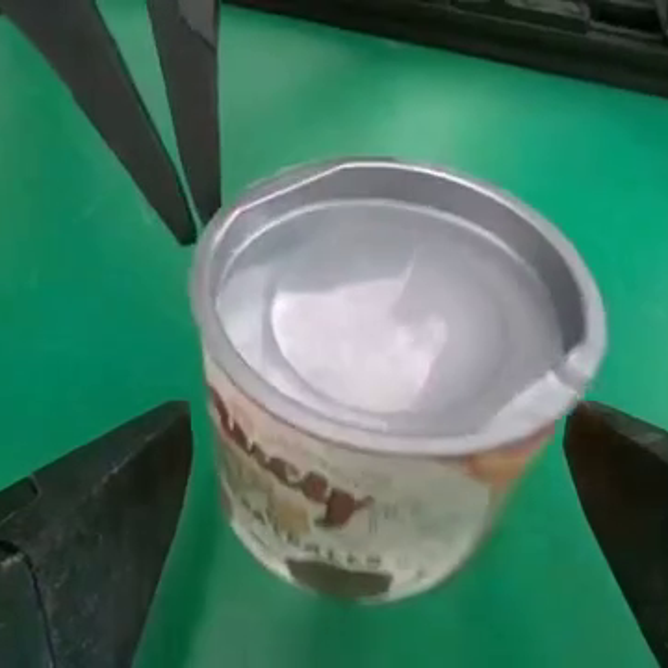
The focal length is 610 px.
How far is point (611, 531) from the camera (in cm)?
9.3
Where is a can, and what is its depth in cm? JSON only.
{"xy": [399, 305], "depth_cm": 9.9}
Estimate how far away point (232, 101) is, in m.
0.239
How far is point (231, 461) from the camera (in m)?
0.097
